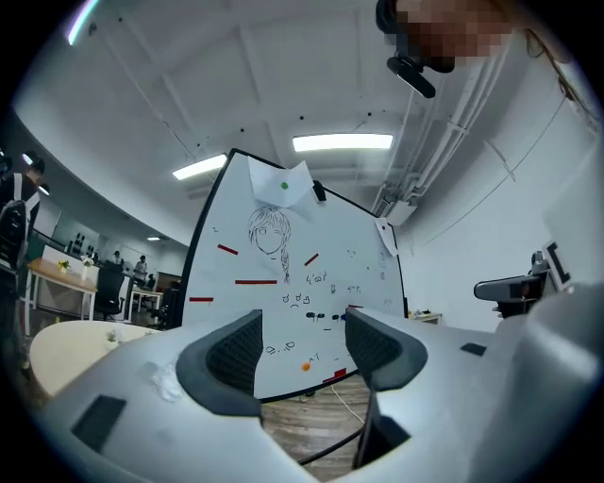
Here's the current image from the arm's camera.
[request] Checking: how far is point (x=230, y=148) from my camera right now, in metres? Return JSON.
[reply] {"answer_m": 2.32}
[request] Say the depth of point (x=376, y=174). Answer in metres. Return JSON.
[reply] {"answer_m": 2.58}
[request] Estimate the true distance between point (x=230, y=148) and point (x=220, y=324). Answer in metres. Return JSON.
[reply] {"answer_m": 3.23}
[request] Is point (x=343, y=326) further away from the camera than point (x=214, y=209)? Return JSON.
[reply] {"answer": true}
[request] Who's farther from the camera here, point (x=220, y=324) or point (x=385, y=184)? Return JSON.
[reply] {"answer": "point (x=385, y=184)"}
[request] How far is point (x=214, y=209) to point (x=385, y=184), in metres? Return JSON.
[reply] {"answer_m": 2.53}
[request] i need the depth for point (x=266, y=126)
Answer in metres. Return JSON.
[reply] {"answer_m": 2.01}
